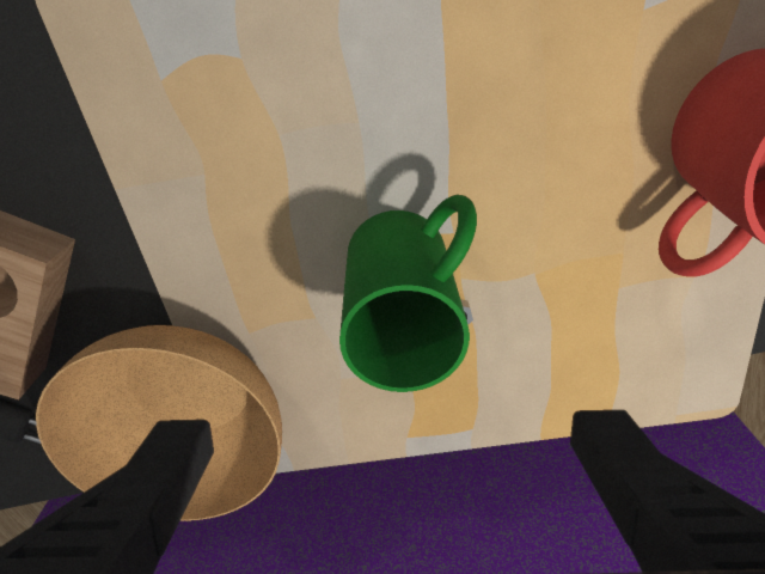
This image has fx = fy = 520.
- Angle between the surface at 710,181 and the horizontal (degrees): 86
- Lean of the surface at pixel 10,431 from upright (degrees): 89
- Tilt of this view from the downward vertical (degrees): 29
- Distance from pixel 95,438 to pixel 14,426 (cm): 7
